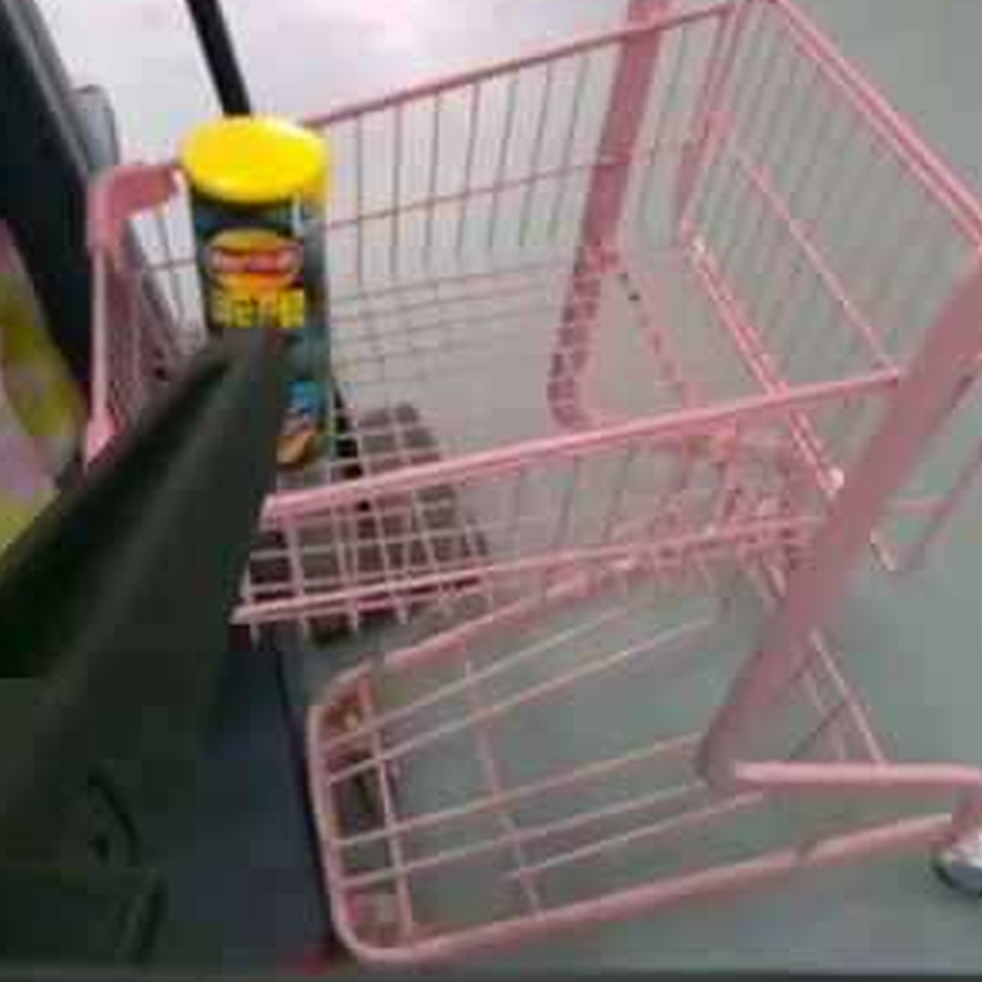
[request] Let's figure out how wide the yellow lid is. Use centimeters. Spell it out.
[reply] Seven centimetres
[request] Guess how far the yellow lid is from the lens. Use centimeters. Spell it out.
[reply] Fifty-five centimetres
